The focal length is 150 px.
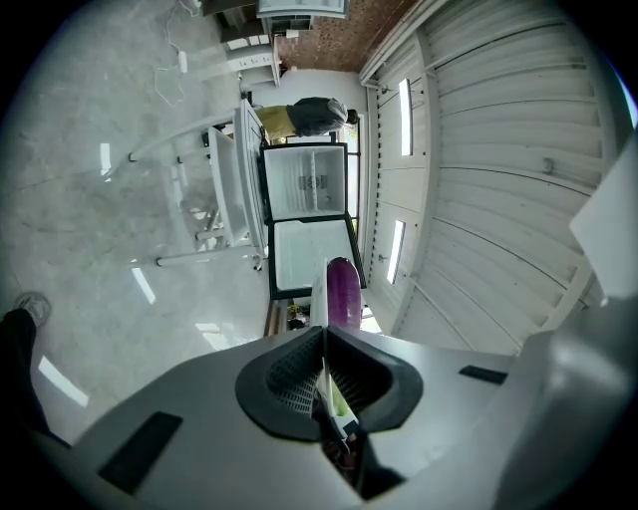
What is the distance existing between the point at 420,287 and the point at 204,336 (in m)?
3.032

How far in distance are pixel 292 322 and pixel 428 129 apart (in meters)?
4.983

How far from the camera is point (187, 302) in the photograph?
3.148 feet

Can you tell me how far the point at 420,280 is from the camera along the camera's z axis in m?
2.354

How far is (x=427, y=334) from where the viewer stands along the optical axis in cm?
214.9

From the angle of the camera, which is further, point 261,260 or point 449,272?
point 261,260

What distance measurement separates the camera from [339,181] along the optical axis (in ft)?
2.779

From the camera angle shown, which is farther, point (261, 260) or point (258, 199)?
point (261, 260)

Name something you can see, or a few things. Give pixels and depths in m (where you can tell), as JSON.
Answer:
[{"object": "eggplant", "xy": [344, 292]}, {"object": "white plate", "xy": [319, 292]}, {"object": "mini fridge", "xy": [304, 184], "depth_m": 0.966}]

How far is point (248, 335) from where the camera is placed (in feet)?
6.521

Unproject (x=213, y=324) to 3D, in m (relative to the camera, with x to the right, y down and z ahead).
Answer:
(-1.079, 0.722, 1.250)

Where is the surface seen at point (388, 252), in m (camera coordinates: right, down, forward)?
(1.585, -0.007, 3.374)

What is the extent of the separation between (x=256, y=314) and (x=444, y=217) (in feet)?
10.954

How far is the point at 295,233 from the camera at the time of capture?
77.4 centimetres

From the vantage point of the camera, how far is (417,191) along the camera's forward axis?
2.190 meters

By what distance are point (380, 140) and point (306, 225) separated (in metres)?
3.567

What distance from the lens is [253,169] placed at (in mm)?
659

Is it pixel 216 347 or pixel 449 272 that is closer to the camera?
pixel 216 347
